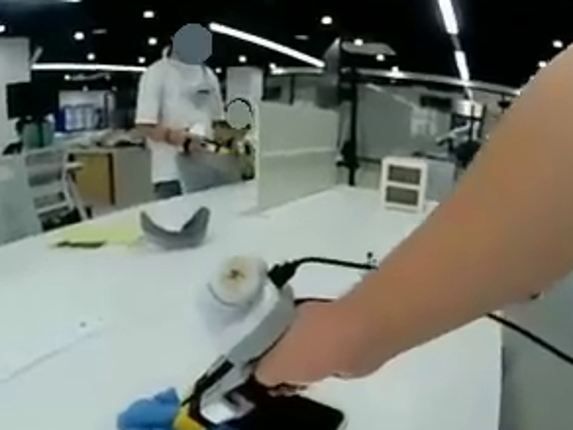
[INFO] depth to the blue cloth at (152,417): 0.36 metres.
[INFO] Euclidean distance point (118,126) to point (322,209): 5.02 metres.
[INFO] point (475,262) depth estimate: 0.22 metres.
